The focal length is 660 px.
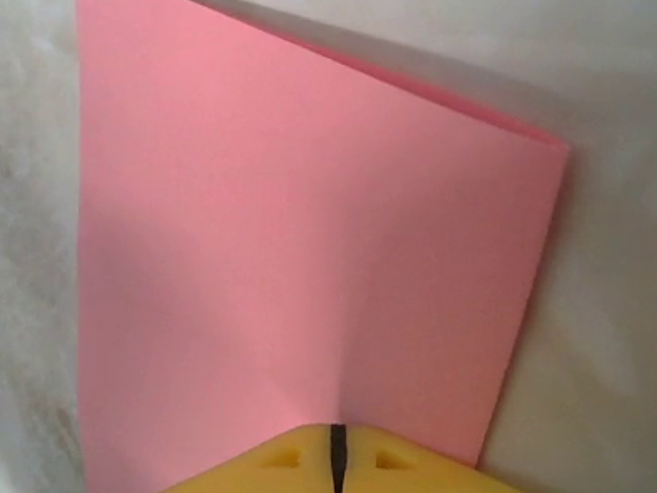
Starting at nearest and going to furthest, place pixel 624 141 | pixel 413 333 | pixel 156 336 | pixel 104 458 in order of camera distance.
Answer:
pixel 624 141 → pixel 413 333 → pixel 156 336 → pixel 104 458

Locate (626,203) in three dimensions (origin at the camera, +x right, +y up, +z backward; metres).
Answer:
(0.027, 0.004, -0.060)

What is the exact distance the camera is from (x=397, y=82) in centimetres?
7.4

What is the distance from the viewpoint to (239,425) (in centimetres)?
11.6

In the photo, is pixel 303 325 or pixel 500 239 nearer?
pixel 500 239

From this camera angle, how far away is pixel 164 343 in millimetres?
128

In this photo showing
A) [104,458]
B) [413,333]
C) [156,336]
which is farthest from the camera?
[104,458]

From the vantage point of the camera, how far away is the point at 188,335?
0.397 feet

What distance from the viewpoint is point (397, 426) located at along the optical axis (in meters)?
0.088

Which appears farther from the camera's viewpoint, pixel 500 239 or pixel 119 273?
pixel 119 273

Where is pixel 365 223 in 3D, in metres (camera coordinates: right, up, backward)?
(0.005, 0.003, -0.082)

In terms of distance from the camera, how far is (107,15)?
0.369 feet

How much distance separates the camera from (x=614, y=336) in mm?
64

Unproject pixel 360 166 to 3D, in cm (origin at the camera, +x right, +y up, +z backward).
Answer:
(0.4, 1.0, -7.9)

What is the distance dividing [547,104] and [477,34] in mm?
10

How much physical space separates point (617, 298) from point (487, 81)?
2.5cm

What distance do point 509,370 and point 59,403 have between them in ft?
0.485

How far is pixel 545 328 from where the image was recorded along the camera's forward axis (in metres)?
0.069

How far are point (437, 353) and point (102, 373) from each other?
10.1cm

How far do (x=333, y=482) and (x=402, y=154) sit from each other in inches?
1.48

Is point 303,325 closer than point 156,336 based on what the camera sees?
Yes

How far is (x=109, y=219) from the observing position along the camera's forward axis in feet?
0.432
